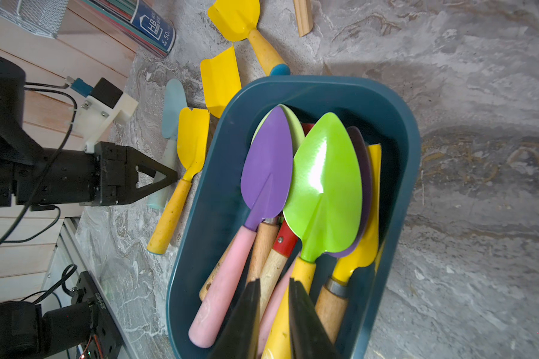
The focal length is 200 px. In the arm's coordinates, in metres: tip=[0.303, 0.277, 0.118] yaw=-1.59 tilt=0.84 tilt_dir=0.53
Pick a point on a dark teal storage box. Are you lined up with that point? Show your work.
Dark teal storage box: at (368, 106)
Spot straight below the gripper: (332, 262)
Error right in the image: about 0.043 m
Error up in the image: about 0.109 m
Image right, in the arm's axes = (cos(yaw), sin(yaw)) = (cos(-1.59), sin(-1.59)) = (-0.019, -1.000)
Image up, in the arm's axes = (-sin(yaw), cos(yaw)) = (1.000, -0.019)
Move = error right * image right + error up * image up = 0.043 * (-0.019, -1.000) + 0.109 * (1.000, -0.019) = (0.108, -0.045) m
New position = tip + move = (0.303, 0.277) + (0.108, -0.045) = (0.411, 0.232) m
Length of the move = sqrt(0.108^2 + (-0.045)^2) = 0.117 m
Lined up (within 0.02 m)? 0.117 >= 0.02, so no
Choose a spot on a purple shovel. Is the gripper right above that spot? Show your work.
Purple shovel: at (268, 166)
Spot straight below the gripper: (332, 262)
Error right in the image: about -0.053 m
Error up in the image: about 0.083 m
Image right, in the arm's axes = (cos(yaw), sin(yaw)) = (cos(-1.59), sin(-1.59)) = (-0.019, -1.000)
Image up, in the arm's axes = (-sin(yaw), cos(yaw)) = (1.000, -0.019)
Move = error right * image right + error up * image up = -0.053 * (-0.019, -1.000) + 0.083 * (1.000, -0.019) = (0.084, 0.051) m
New position = tip + move = (0.303, 0.277) + (0.084, 0.051) = (0.387, 0.328) m
Length of the move = sqrt(0.084^2 + 0.051^2) = 0.098 m
Lined up (within 0.02 m)? 0.098 >= 0.02, so no
